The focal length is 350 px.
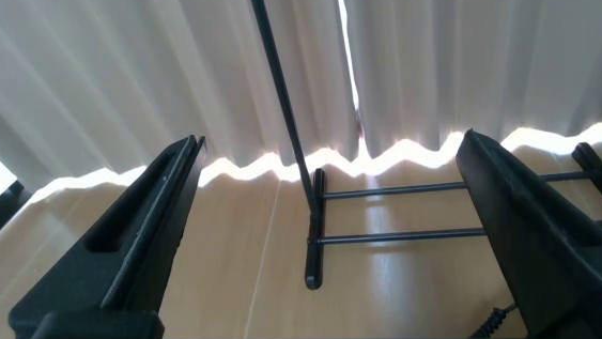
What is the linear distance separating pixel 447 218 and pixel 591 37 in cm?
56.1

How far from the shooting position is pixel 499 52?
0.88 metres

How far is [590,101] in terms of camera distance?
945mm

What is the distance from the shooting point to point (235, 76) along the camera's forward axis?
41.35 inches

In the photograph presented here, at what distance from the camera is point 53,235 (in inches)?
50.62

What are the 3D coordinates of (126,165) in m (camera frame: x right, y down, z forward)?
(-0.690, -0.018, 1.392)

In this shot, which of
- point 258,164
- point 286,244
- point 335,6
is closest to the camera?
point 335,6

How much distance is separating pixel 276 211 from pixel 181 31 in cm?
59.1

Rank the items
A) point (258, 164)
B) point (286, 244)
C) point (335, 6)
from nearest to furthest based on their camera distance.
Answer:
1. point (335, 6)
2. point (286, 244)
3. point (258, 164)

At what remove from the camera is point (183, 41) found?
99.1 cm

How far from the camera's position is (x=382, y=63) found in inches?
37.71

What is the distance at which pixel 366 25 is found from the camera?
0.88 meters

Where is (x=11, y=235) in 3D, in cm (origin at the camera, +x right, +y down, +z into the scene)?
(-110.0, 25.2, 134.4)

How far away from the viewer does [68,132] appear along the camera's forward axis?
1311 mm

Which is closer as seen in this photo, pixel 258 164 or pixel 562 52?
pixel 562 52

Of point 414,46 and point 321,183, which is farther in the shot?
point 321,183

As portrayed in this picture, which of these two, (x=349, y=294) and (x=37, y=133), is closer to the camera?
(x=349, y=294)

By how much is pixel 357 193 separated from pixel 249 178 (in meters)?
0.40

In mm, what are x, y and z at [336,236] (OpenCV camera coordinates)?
(96, 184, 972)

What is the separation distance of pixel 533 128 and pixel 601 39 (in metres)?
0.30

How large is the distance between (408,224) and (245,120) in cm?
60.5

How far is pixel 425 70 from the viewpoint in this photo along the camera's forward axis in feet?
3.08

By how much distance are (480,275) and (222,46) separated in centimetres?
88.9
